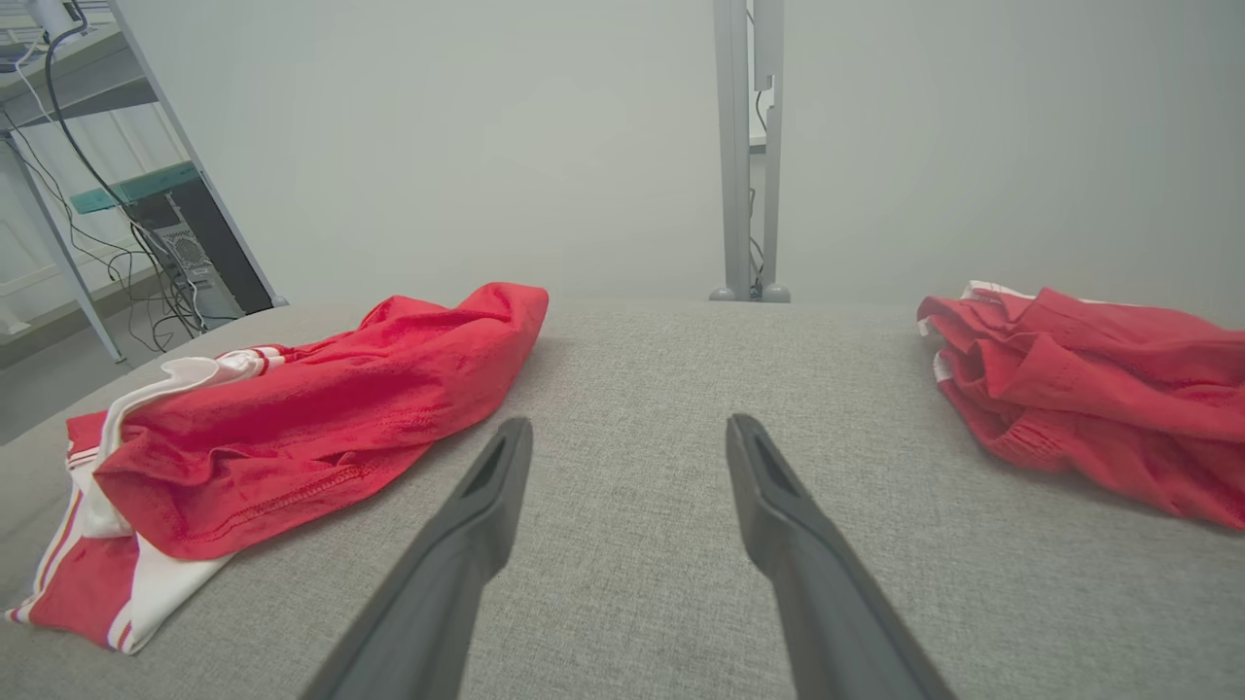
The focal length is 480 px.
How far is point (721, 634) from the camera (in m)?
0.17
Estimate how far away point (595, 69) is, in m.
0.59
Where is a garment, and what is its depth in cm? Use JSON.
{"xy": [274, 431], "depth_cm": 23.9}
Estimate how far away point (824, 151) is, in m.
0.58
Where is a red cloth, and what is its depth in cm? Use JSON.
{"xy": [1091, 387], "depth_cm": 16.7}
